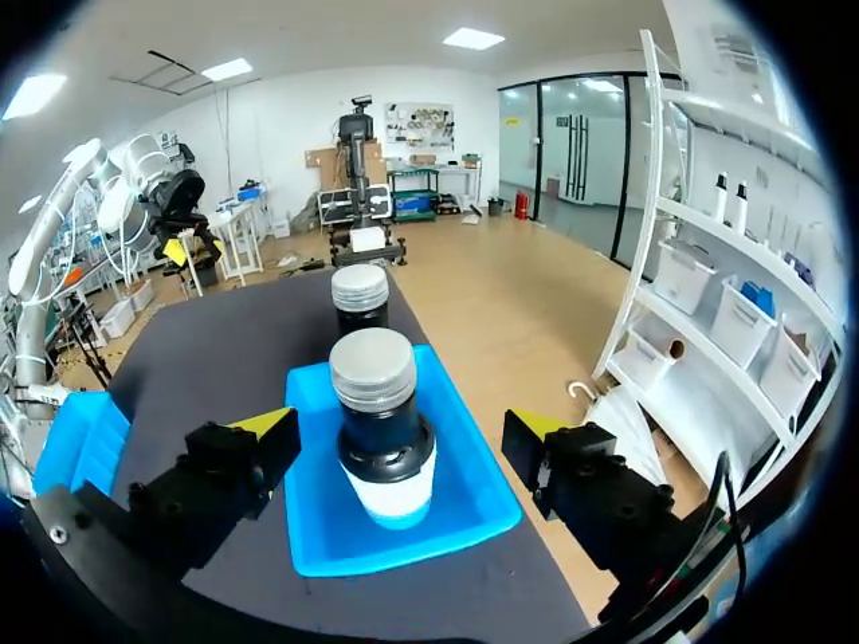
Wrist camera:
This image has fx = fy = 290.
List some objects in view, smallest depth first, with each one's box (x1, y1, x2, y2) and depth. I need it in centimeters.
1. black and white jar: [329, 329, 436, 529]; 14.0 cm
2. black and white jar: [332, 264, 389, 337]; 19.0 cm
3. blue plastic tray: [285, 345, 522, 577]; 22.8 cm
4. white storage bin: [615, 330, 676, 390]; 98.0 cm
5. white table: [208, 201, 263, 286]; 247.0 cm
6. cardboard box: [306, 141, 387, 191]; 337.6 cm
7. pegboard: [385, 103, 455, 150]; 368.4 cm
8. red fire extinguisher: [514, 191, 529, 220]; 390.4 cm
9. cardboard box: [409, 154, 436, 166]; 392.9 cm

